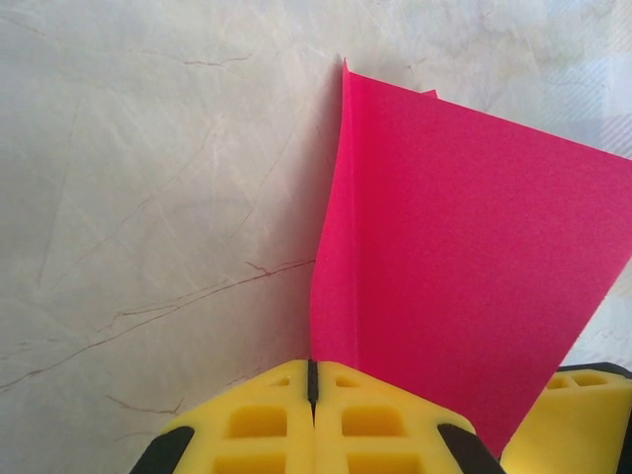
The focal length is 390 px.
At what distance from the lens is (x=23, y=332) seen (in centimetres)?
7.0

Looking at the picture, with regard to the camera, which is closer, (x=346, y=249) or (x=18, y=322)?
(x=18, y=322)

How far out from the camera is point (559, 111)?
0.797 ft

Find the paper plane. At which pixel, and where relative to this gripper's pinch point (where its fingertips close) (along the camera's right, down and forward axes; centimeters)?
[464,257], offset (4.3, -3.0, 1.8)

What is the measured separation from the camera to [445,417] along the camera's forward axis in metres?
0.065

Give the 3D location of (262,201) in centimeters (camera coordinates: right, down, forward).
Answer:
(-1.3, -1.0, 10.2)

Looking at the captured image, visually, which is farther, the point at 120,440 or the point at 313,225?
the point at 313,225

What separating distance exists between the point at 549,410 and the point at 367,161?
113 mm

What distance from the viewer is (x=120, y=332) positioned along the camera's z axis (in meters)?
0.081

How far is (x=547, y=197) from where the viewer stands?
0.102m

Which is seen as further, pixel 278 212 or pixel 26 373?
pixel 278 212

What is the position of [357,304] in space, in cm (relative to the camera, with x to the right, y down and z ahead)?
(1.5, 2.1, 12.4)

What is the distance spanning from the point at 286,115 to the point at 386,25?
2.20 inches

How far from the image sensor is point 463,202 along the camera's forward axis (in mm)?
110

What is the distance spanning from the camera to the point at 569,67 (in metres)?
0.250

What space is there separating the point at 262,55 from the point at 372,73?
43mm

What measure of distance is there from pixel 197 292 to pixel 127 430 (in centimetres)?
3.2

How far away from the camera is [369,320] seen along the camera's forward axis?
0.403ft
